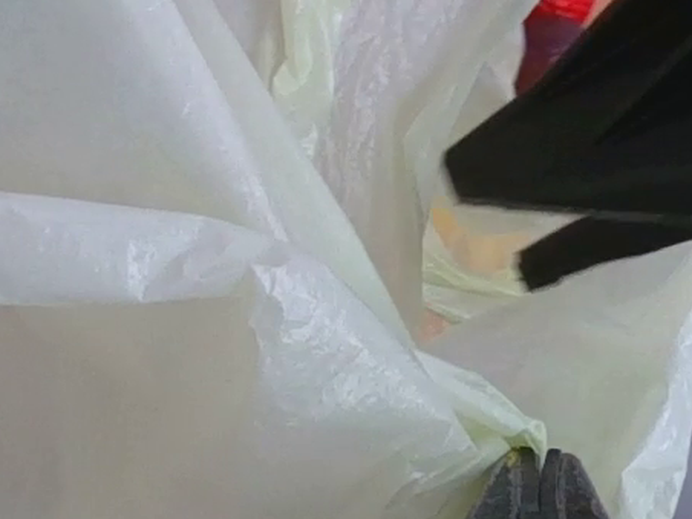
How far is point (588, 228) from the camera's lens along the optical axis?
0.744 feet

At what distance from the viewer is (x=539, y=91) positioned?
0.728 ft

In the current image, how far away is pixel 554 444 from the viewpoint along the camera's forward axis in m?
0.15

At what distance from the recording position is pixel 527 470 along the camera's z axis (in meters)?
0.14

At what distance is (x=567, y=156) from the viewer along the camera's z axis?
20.8cm

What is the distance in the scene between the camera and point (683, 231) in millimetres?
196

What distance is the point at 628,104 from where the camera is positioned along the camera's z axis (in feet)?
0.65
